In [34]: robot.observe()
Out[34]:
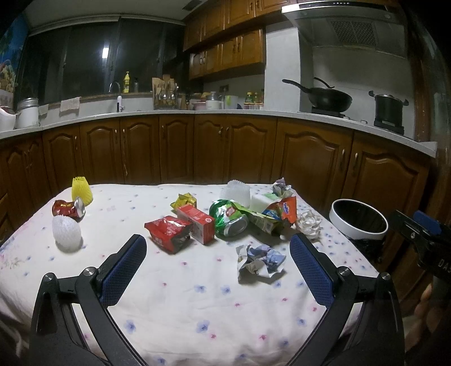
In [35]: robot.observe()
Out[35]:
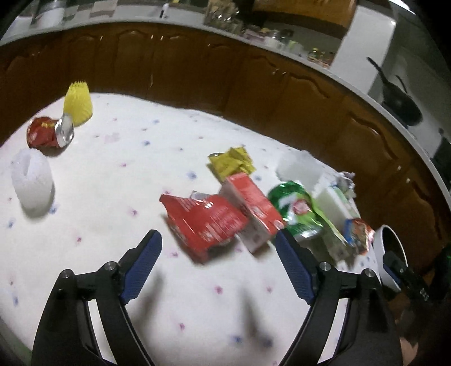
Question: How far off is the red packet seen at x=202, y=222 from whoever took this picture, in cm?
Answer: Approximately 15.6 centimeters.

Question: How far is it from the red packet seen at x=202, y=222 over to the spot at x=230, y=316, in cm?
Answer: Around 10.0 centimeters, point to point.

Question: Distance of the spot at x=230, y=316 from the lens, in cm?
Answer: Around 13.5 centimeters.

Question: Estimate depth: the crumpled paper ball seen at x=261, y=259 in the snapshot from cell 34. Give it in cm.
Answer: The crumpled paper ball seen at x=261, y=259 in the snapshot from cell 34 sits about 24.0 centimeters away.

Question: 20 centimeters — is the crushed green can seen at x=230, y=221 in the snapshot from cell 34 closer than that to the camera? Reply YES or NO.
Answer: NO.

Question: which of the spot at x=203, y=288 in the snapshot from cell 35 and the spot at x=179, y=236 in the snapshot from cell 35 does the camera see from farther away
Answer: The spot at x=179, y=236 in the snapshot from cell 35 is the more distant one.

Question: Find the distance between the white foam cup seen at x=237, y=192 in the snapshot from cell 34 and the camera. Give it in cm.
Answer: Approximately 44.9 centimeters.

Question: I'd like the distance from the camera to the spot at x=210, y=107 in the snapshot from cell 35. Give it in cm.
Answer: Its depth is about 142.1 centimeters.

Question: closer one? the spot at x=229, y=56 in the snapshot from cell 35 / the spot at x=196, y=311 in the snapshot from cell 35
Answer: The spot at x=196, y=311 in the snapshot from cell 35 sits closer.

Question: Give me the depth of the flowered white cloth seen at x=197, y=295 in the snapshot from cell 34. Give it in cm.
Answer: Estimated at 20.7 centimeters.

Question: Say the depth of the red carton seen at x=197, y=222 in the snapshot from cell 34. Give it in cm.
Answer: 31.5 centimeters.

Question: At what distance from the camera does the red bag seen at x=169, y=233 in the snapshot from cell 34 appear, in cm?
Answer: Somewhere near 28.7 centimeters.

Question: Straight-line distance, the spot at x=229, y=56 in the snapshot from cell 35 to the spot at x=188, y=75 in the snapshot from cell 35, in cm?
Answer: They're about 36.8 centimeters apart.

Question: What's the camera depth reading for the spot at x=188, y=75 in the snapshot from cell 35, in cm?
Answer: It's roughly 111.6 centimeters from the lens.

